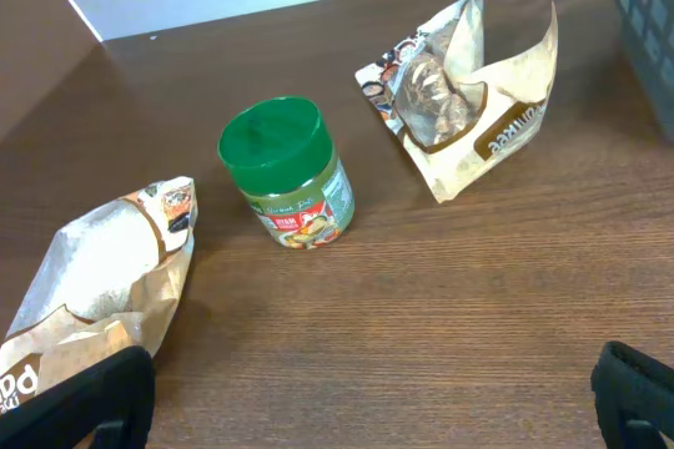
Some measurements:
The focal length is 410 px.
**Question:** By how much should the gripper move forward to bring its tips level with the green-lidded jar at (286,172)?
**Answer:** 15.1 cm or so.

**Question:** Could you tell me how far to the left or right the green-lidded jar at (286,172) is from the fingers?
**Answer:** Approximately 6.0 cm left.

